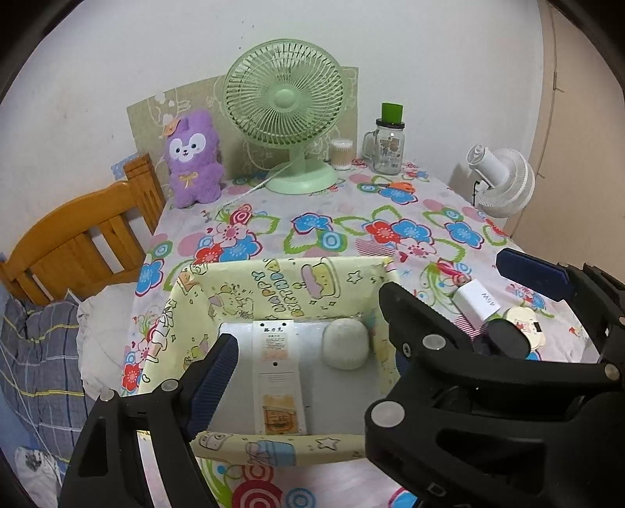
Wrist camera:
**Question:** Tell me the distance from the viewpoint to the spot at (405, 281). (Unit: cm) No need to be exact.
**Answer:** 31 cm.

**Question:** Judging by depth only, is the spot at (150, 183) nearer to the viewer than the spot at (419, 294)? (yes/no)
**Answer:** No.

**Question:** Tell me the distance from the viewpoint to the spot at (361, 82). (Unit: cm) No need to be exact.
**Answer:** 49 cm.

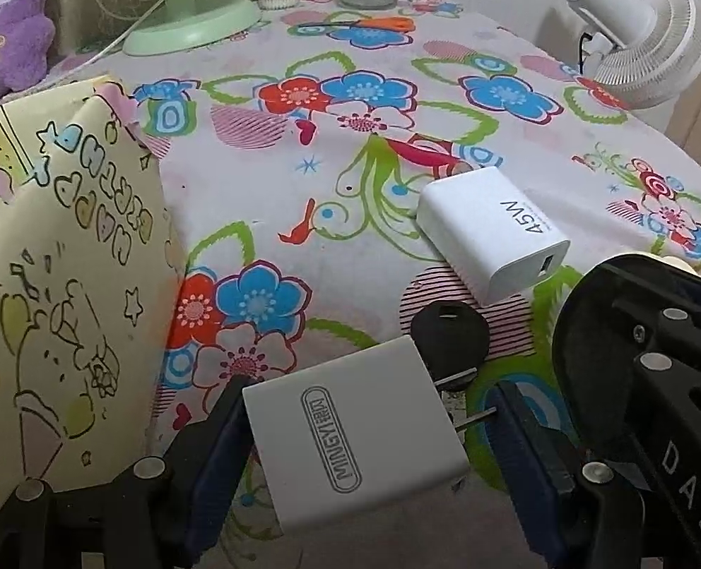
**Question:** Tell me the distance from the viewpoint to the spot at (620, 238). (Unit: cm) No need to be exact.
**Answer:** 20 cm.

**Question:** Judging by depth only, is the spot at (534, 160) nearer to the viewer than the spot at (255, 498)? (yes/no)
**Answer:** No.

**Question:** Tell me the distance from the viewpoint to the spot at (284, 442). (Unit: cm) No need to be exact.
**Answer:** 9 cm.

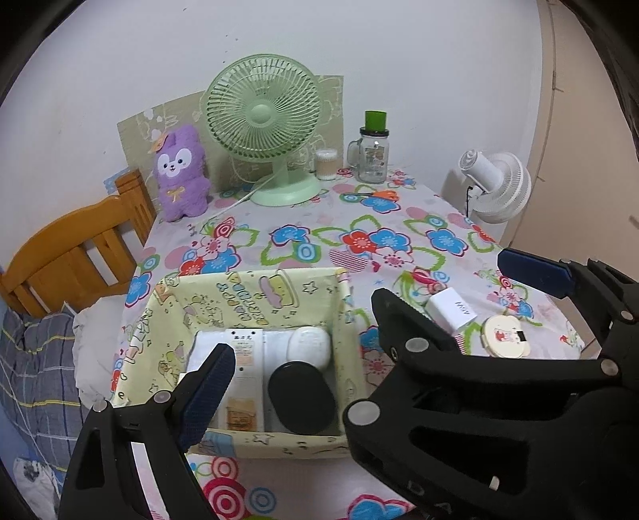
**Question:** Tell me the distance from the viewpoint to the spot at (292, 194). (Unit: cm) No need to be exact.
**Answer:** 51 cm.

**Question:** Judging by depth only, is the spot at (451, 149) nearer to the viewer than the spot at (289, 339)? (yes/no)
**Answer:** No.

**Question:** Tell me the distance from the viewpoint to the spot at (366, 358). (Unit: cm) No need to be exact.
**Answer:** 26 cm.

